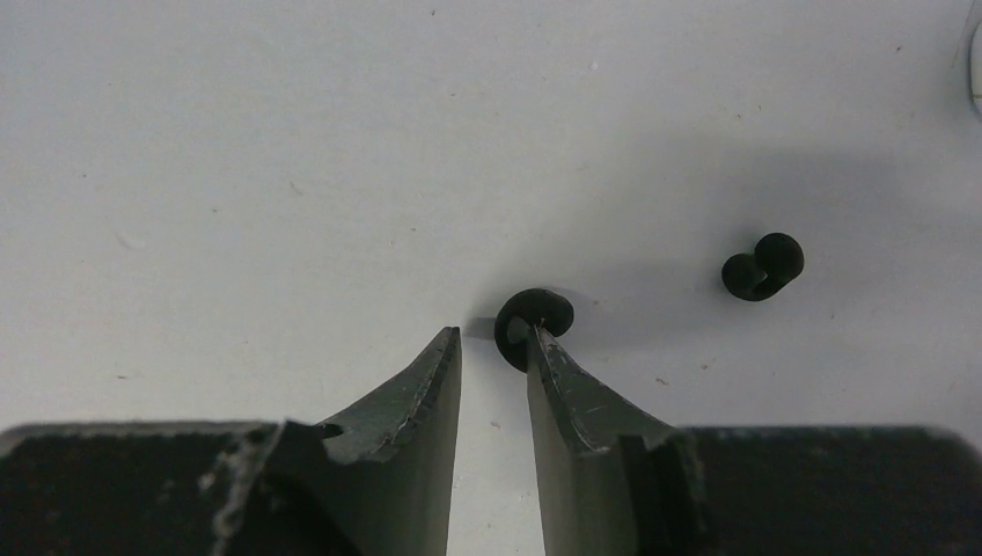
[request] What is the current distance between the fingertips and the black earbud at (759, 272)?
[reply] I'd put it at 9.6 cm.
